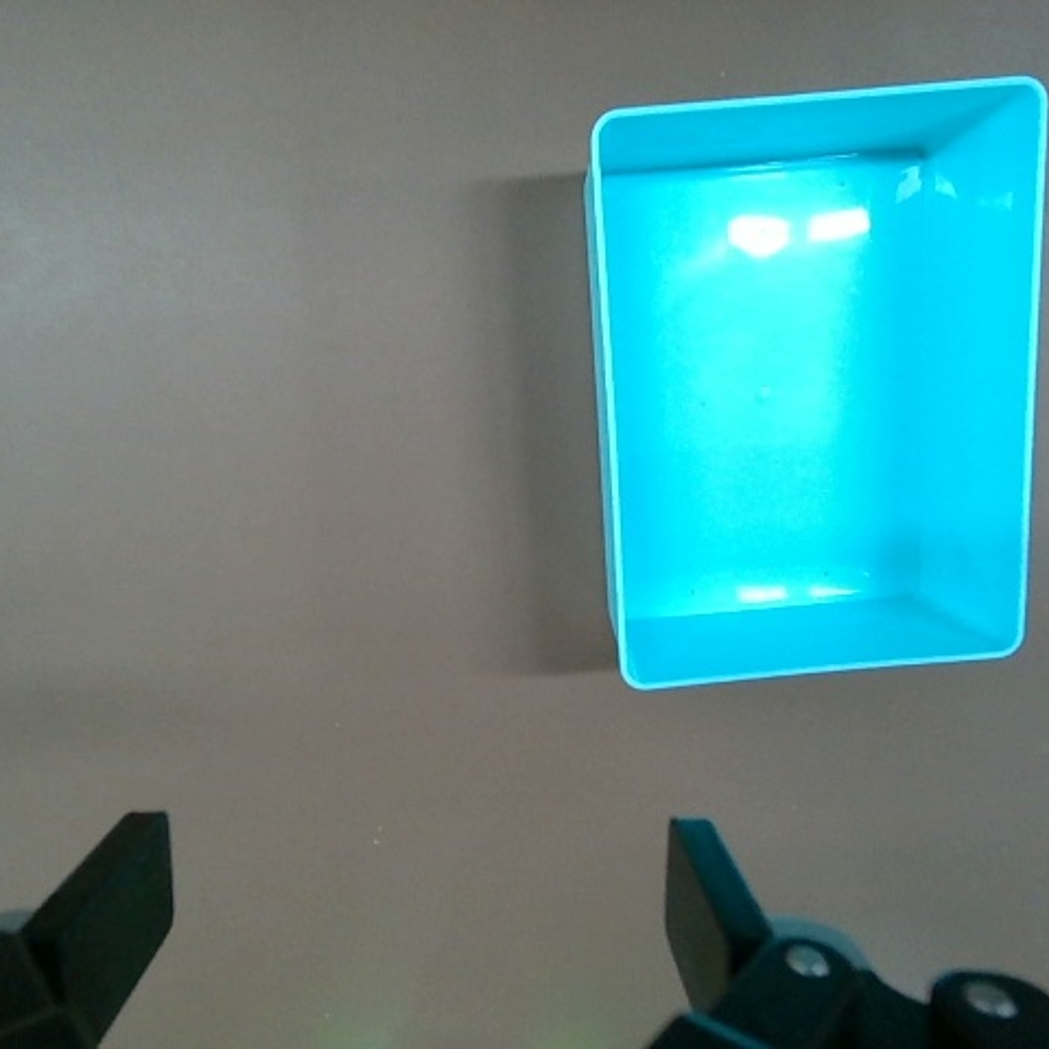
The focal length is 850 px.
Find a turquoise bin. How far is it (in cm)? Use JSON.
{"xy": [816, 263], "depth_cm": 54.9}
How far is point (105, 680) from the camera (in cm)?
59.7
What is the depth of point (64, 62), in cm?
51.8
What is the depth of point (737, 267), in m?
0.549
